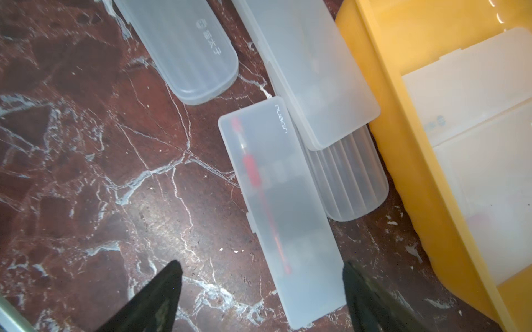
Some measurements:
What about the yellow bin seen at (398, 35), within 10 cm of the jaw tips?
no
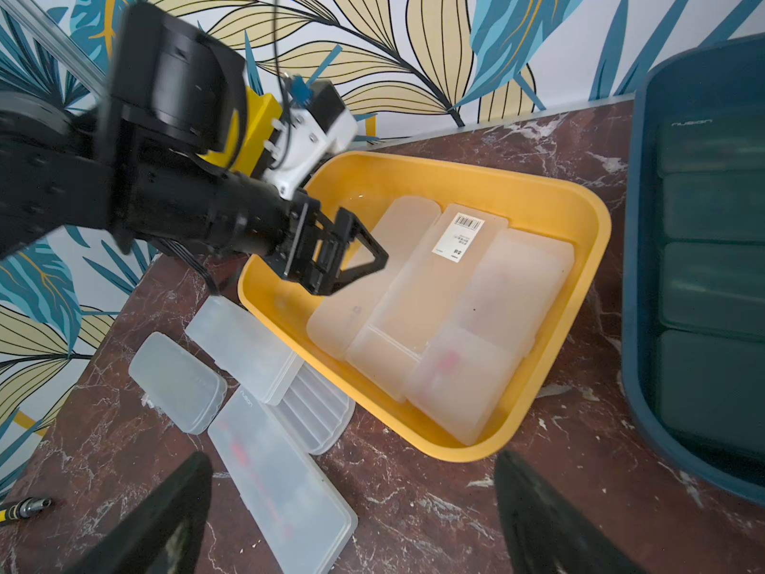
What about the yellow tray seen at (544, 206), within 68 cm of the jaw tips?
yes
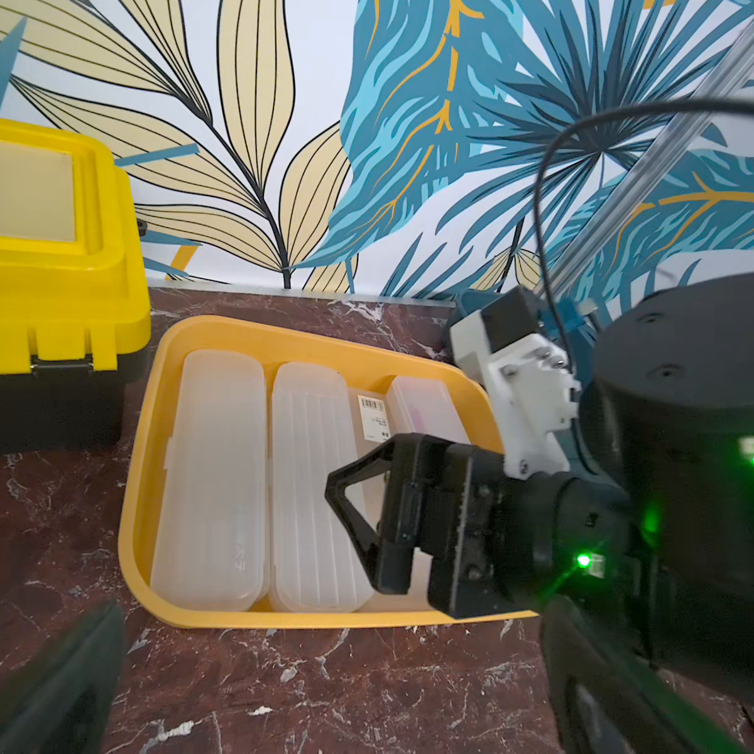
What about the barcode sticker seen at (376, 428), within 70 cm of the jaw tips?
yes
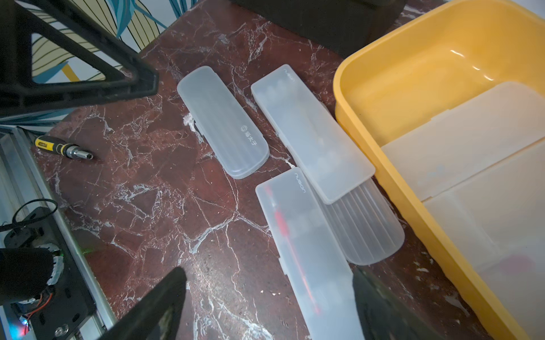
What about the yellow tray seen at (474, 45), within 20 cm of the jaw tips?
no
